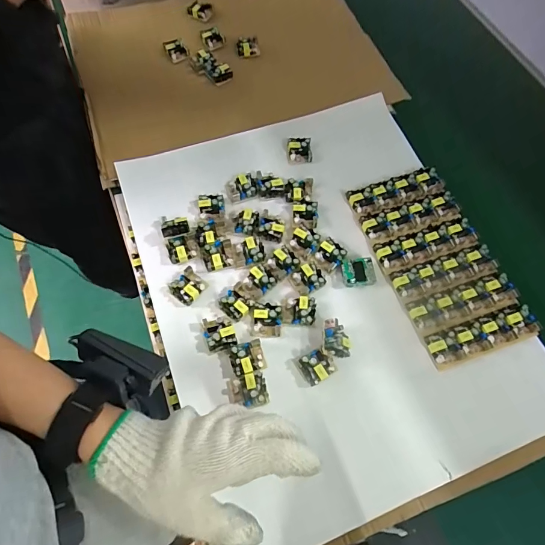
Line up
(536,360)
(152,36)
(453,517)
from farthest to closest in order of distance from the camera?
(152,36), (453,517), (536,360)

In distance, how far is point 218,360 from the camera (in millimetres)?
431

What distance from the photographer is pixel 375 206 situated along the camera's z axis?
1.681ft

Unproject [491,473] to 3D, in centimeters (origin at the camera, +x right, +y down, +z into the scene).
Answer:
(23.0, 21.0, 39.7)

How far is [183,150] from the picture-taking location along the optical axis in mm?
544

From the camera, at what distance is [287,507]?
14.75 inches

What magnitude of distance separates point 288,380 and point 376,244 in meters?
0.205

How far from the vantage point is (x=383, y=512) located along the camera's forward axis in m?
0.374

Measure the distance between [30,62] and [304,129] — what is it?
0.341m

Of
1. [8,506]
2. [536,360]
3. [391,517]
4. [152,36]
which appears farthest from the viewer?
[152,36]

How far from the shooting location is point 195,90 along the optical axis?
25.80 inches

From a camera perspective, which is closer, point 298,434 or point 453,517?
point 298,434

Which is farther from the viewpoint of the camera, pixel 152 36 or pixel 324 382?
pixel 152 36

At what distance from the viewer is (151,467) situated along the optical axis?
25.9 cm

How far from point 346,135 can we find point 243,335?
32.9cm

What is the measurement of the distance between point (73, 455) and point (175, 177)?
1.254 ft

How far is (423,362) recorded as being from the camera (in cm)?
44.4

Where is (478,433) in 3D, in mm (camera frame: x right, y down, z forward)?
(223, 174, 410)

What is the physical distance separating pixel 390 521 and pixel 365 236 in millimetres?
320

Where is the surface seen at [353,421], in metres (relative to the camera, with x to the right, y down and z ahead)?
(0.089, 0.165, 0.419)

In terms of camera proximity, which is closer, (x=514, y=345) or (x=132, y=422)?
(x=132, y=422)

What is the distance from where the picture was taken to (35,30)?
1.263 feet

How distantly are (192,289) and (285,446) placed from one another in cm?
22.5
